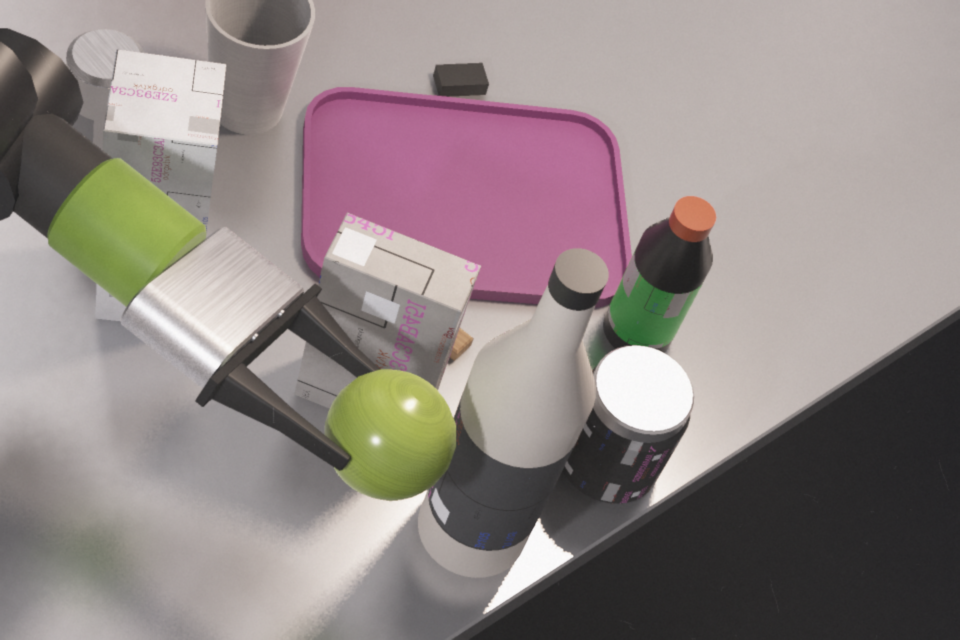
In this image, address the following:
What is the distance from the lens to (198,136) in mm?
1072

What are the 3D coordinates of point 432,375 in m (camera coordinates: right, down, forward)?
(-0.031, 0.037, 1.151)

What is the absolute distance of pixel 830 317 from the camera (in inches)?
53.59

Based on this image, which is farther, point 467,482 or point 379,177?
point 379,177

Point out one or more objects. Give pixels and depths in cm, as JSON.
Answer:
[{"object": "bottle", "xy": [516, 427], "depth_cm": 101.8}, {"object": "cup", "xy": [257, 66], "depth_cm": 127.0}]

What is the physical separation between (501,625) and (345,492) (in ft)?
2.517

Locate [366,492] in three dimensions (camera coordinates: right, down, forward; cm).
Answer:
(-6.5, 9.8, 99.3)

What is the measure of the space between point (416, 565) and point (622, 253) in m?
0.320

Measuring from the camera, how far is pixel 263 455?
1190 mm

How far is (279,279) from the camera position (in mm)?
1039

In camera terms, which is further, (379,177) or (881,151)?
(881,151)

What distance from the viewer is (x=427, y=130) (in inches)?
54.39

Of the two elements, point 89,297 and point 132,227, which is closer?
point 132,227

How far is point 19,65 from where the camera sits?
933 millimetres

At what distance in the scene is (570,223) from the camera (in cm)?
135.7

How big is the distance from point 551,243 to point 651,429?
24.2cm

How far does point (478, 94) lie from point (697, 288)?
0.939 ft

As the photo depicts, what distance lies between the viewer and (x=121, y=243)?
0.985 meters
